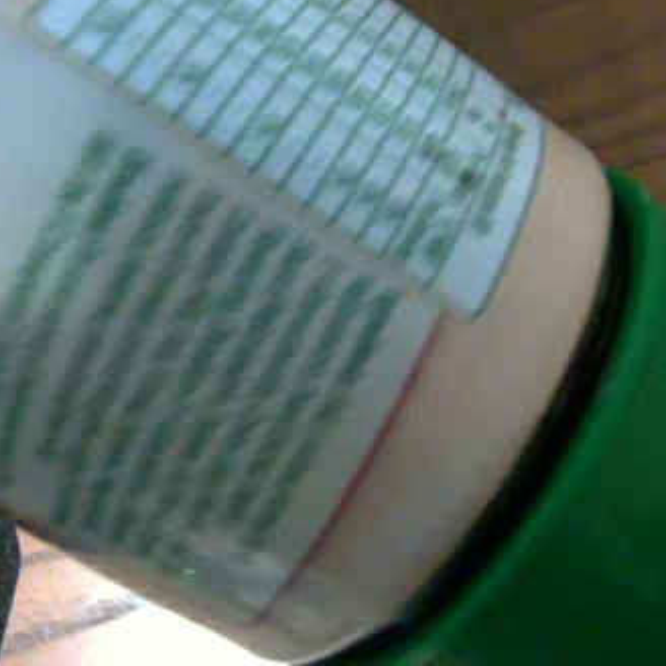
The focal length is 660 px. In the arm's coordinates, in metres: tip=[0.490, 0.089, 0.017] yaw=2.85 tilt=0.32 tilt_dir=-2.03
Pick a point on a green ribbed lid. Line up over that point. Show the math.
Green ribbed lid: pixel (632, 577)
Spot straight below the gripper: (327, 478)
Gap right in the image ≈ 0.025 m
Gap up in the image ≈ 0.014 m (measured parallel to the ground, though from here the point appears below the landing spot)
Image right, in the arm's axes = (cos(yaw), sin(yaw)) = (cos(2.85), sin(2.85)) = (-0.958, 0.287)
Image up, in the arm's axes = (-sin(yaw), cos(yaw)) = (-0.287, -0.958)
Move = gap right × image right + gap up × image up = 0.025 × (-0.958, 0.287) + 0.014 × (-0.287, -0.958) = (-0.028, -0.006) m
New position = tip + move = (0.490, 0.089) + (-0.028, -0.006) = (0.462, 0.083) m
Distance to move = √((-0.028)² + (-0.006)²) = 0.029 m
Lined up to begin with (within 0.02 m)? 0.029 ≥ 0.02, so no
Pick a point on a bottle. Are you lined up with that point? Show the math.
Bottle: pixel (159, 240)
Spot straight below the gripper: (327, 478)
Gap right in the image ≈ -0.016 m
Gap up in the image ≈ 0.043 m
Image right, in the arm's axes = (cos(yaw), sin(yaw)) = (cos(2.85), sin(2.85)) = (-0.958, 0.287)
Image up, in the arm's axes = (-sin(yaw), cos(yaw)) = (-0.287, -0.958)
Move = gap right × image right + gap up × image up = -0.016 × (-0.958, 0.287) + 0.043 × (-0.287, -0.958) = (0.003, -0.046) m
New position = tip + move = (0.490, 0.089) + (0.003, -0.046) = (0.493, 0.043) m
Distance to move = √(0.003² + (-0.046)²) = 0.046 m
Lined up (within 0.02 m)? 0.046 ≥ 0.02, so no
